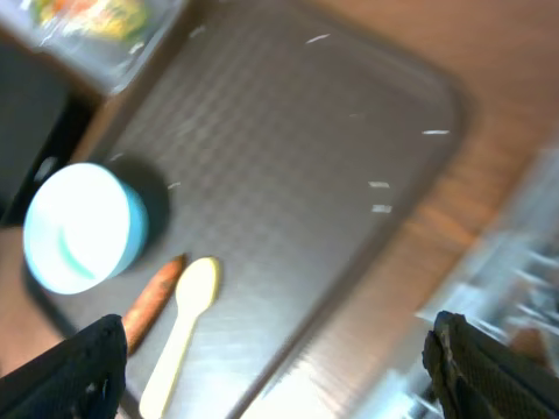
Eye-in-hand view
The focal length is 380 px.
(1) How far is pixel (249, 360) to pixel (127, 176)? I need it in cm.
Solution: 22.3 centimetres
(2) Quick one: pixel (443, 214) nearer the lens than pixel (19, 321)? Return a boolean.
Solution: true
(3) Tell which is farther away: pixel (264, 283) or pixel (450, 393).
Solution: pixel (264, 283)
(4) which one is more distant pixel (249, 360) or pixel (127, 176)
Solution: pixel (127, 176)
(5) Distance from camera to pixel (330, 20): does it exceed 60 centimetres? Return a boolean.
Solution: false
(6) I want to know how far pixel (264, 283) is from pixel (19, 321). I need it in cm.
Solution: 29.6 centimetres
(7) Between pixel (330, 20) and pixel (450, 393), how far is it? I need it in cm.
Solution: 33.3 centimetres
